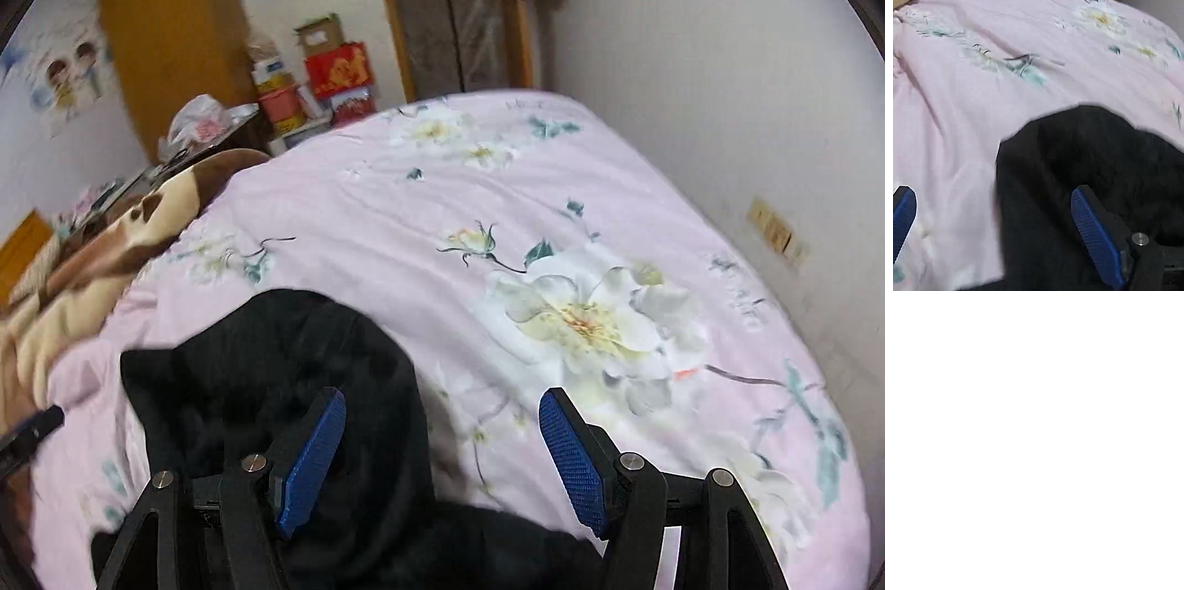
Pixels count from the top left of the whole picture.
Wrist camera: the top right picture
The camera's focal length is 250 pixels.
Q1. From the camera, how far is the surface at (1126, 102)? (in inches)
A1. 16.8 inches

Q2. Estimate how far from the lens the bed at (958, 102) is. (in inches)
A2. 12.8 inches

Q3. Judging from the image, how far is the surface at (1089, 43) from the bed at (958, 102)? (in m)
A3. 0.378 meters

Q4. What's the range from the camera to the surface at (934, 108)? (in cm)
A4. 31.3 centimeters

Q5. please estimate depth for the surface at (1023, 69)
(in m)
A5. 0.420 meters

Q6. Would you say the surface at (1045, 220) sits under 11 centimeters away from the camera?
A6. no

